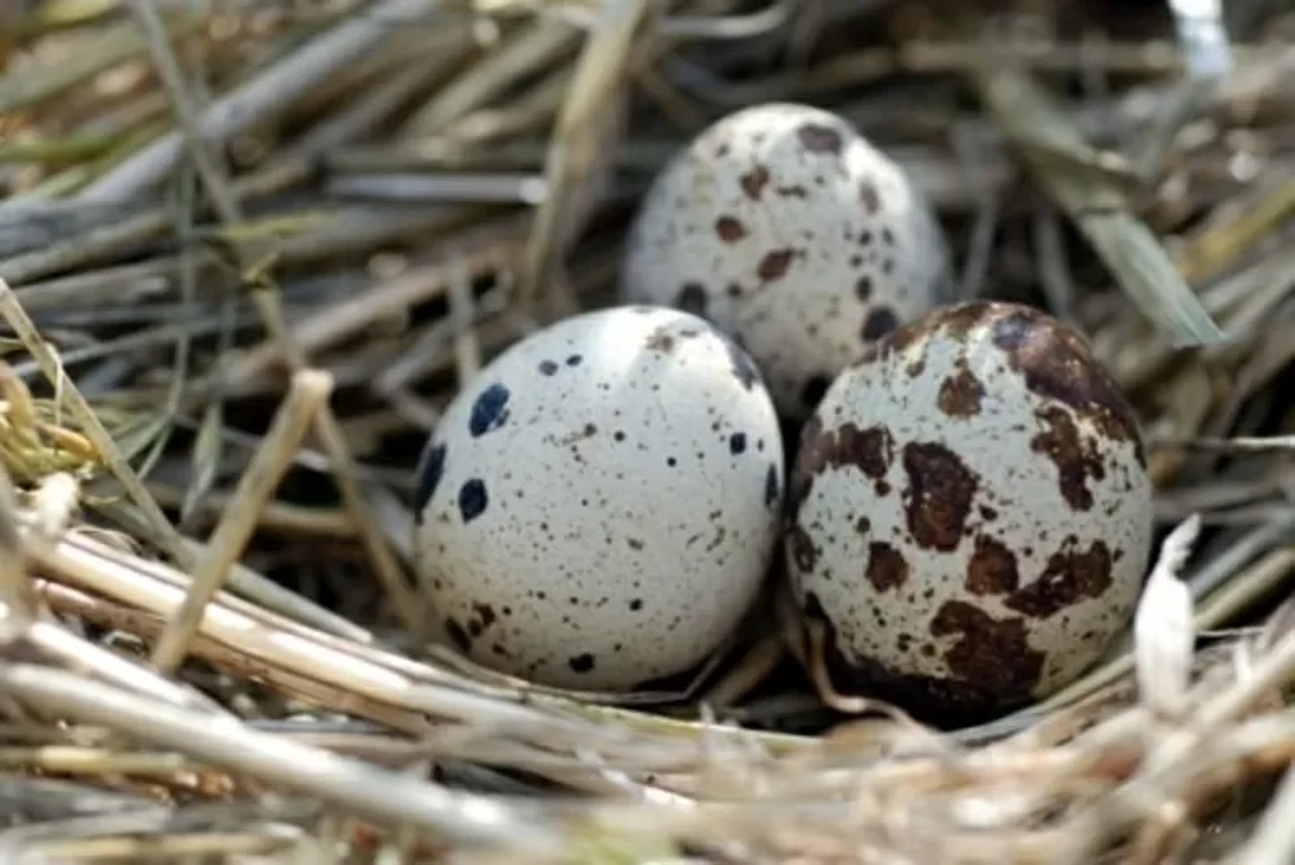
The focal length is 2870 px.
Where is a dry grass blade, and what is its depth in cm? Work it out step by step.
Pixel: (243, 509)
Endpoints: (159, 668), (318, 373)
Apparent size = √((318 − 159)² + (668 − 373)²) = 335 px
Real size ≈ 2.3 cm
Depth = focal length × real size / apparent size = 2870 × 2.3 / 335 = 19.7 cm
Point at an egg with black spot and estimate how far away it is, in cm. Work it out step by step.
Pixel: (968, 512)
Endpoints: (923, 716), (1017, 305)
Apparent size = √((1017 − 923)² + (716 − 305)²) = 422 px
Real size ≈ 3.1 cm
Depth = focal length × real size / apparent size = 2870 × 3.1 / 422 = 21.1 cm
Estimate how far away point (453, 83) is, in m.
0.264
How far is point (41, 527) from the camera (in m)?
0.191
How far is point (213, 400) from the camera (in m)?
0.233
